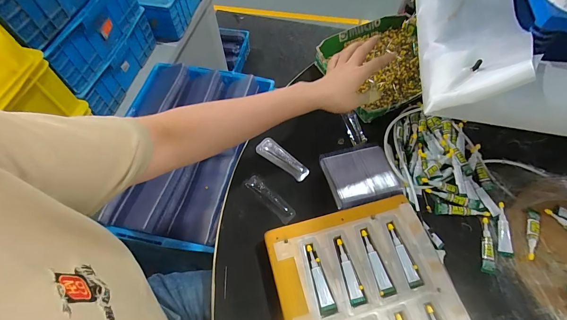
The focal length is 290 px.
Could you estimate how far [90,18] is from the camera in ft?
2.078

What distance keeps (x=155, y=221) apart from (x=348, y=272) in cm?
42.5

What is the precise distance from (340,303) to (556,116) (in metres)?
0.355

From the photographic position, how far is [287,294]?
376 mm

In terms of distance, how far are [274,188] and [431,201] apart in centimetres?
25.8

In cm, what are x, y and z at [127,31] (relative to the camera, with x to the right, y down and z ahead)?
(-40.3, -33.1, 74.1)

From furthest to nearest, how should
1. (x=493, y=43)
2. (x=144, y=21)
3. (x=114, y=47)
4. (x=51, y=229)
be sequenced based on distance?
1. (x=144, y=21)
2. (x=114, y=47)
3. (x=493, y=43)
4. (x=51, y=229)

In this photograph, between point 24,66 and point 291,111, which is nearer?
point 291,111

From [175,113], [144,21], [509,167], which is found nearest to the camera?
[175,113]

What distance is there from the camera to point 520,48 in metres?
0.349

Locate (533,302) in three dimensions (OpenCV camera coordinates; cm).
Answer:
(35.1, 20.0, 40.4)

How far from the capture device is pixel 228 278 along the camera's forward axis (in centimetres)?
42.0

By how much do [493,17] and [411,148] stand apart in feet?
0.716

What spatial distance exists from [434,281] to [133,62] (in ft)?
2.811

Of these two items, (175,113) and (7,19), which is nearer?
(175,113)

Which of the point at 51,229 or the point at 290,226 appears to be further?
the point at 290,226

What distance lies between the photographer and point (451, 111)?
0.367m

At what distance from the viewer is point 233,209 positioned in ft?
1.536

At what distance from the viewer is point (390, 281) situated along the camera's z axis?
0.385 metres

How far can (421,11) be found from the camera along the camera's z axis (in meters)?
0.473

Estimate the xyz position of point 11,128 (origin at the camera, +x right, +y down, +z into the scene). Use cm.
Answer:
(-18.9, -2.1, 19.9)

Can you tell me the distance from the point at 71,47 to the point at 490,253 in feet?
2.853

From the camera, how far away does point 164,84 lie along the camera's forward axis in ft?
2.633
